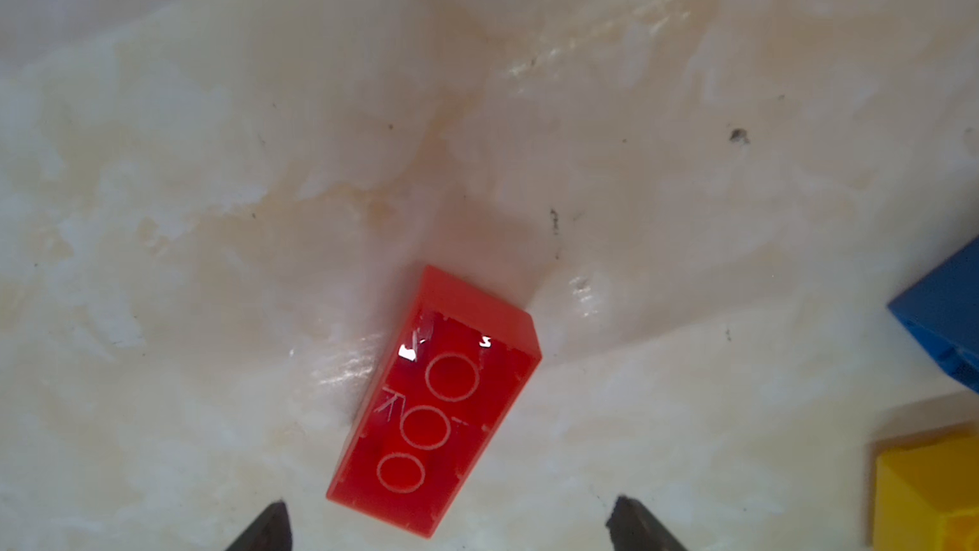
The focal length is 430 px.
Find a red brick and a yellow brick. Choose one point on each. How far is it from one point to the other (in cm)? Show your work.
Red brick: at (433, 405), depth ≈ 10.9 cm
Yellow brick: at (959, 537), depth ≈ 11.8 cm
Offset in the image plane ≈ 14.8 cm
Depth offset = 11.8 - 10.9 = 0.9 cm
Straight-line distance = √(offset in the image plane² + depth offset²) = √(14.8² + 0.9²) = 14.8 cm
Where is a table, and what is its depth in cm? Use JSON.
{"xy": [99, 233], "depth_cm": 11.7}
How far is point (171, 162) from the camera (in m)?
0.109
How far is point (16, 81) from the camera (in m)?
0.103
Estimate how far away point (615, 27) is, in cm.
9.4
